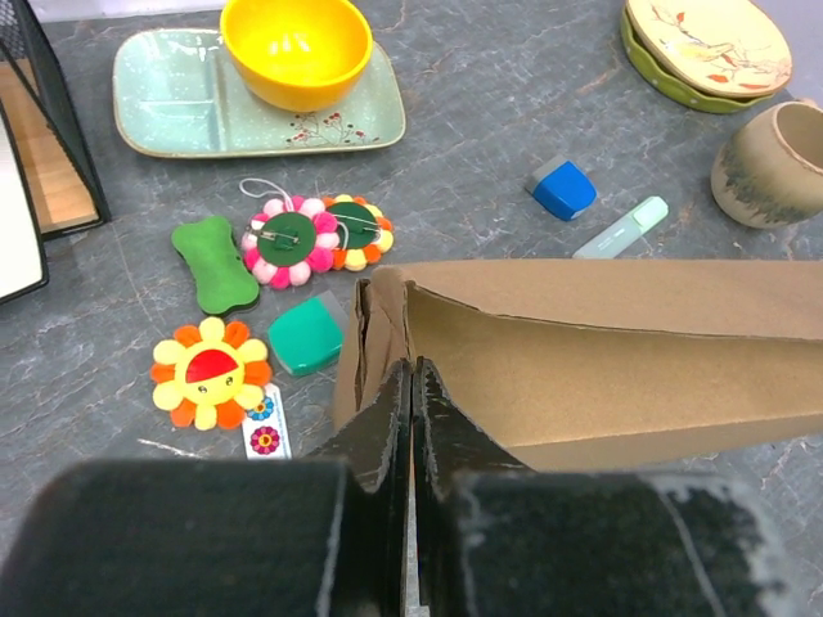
If every pixel's x were replaced by width minus x, which side would the paper box seen at x=589, y=365 land on, left or right?
left

To close up the packing gap between the gripper and the sunflower toy seen at x=210, y=372, which direction should the sunflower toy seen at x=210, y=372 be pushed, as seen from the camera, right or left?
right

Would a rule saying the gripper must be to the left of the small sticker strip seen at x=264, y=424, in the camera's view, be satisfied?
no

If I tell the robot to shift its gripper rightward in the camera frame, will that help it reach the sunflower toy seen at x=210, y=372?
no

